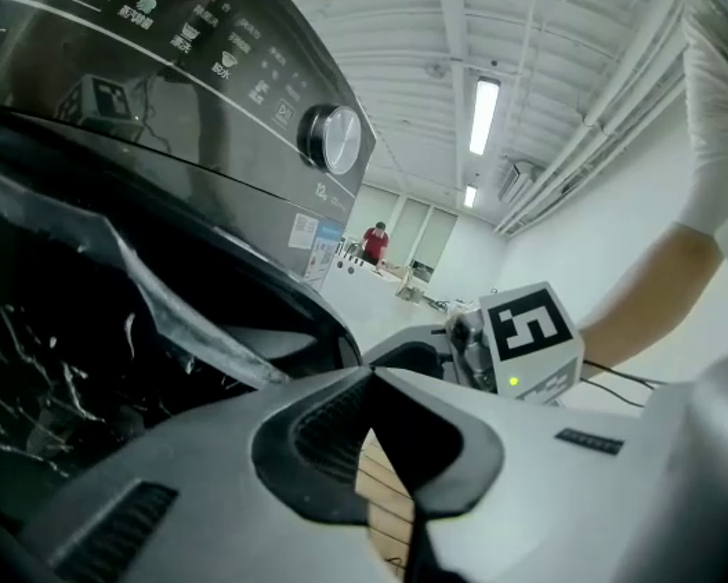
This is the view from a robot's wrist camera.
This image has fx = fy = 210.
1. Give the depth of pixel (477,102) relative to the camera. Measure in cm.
Estimated at 127.0cm.
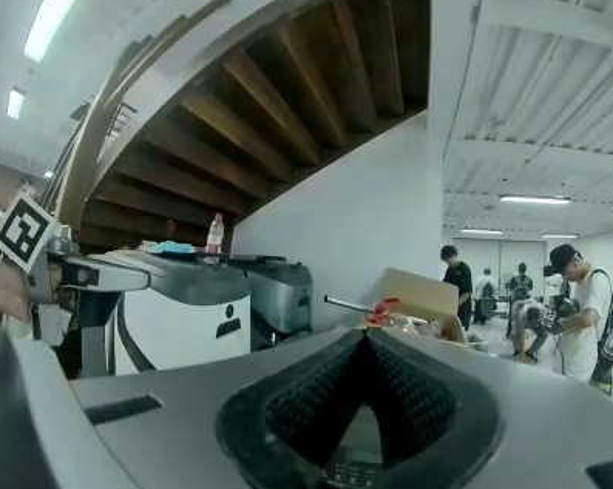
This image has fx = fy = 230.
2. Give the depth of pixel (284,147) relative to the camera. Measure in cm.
Estimated at 169.1cm.
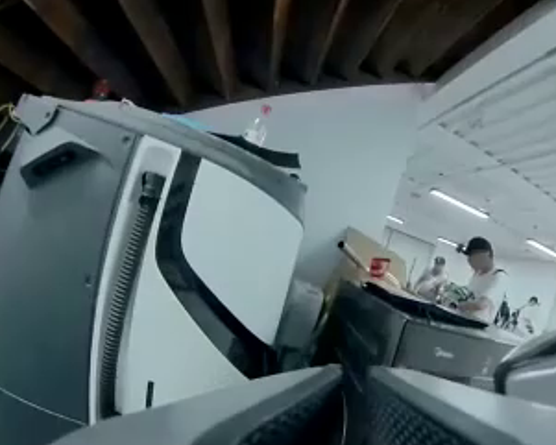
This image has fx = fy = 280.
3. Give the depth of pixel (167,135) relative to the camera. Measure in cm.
Estimated at 50.6cm.
